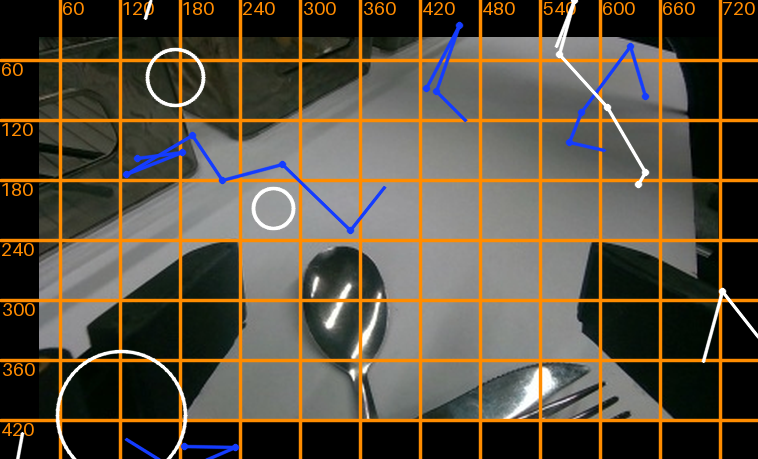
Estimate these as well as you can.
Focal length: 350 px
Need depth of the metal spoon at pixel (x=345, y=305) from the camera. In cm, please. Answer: Approximately 14.2 cm
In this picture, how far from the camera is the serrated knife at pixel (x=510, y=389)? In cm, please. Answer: Approximately 13.3 cm
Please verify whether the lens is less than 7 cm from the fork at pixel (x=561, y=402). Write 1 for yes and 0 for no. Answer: 0
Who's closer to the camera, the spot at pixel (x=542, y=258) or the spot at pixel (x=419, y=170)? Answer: The spot at pixel (x=542, y=258)
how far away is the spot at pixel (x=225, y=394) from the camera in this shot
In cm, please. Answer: Approximately 12.3 cm
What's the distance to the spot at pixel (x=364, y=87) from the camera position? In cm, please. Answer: Approximately 28.7 cm
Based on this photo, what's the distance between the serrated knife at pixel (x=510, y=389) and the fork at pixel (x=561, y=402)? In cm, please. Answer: Approximately 2.0 cm
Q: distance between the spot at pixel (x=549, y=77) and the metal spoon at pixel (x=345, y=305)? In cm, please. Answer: Approximately 33.1 cm
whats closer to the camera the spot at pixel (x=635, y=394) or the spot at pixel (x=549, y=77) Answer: The spot at pixel (x=635, y=394)
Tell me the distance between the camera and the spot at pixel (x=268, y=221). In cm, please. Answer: Approximately 18.0 cm
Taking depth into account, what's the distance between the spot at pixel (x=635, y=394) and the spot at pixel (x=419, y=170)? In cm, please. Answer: Approximately 15.5 cm
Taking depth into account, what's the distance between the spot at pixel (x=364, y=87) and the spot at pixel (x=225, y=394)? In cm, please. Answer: Approximately 24.5 cm
